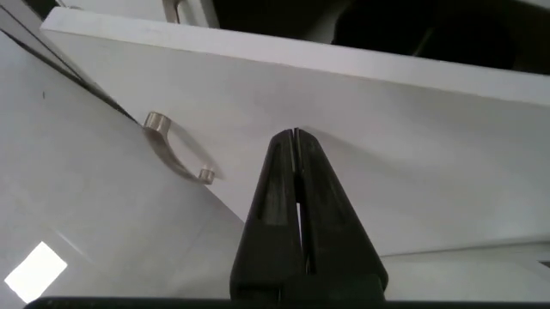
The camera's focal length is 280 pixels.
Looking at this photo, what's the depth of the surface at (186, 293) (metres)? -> It's roughly 0.88 m from the lens.
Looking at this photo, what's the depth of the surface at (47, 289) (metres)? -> It's roughly 0.93 m from the lens.
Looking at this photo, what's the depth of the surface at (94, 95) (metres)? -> It's roughly 1.17 m from the lens.
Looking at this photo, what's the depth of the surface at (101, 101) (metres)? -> It's roughly 1.16 m from the lens.
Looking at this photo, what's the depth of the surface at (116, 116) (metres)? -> It's roughly 1.13 m from the lens.
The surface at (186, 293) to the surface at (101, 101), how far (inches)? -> The distance is about 33 in.
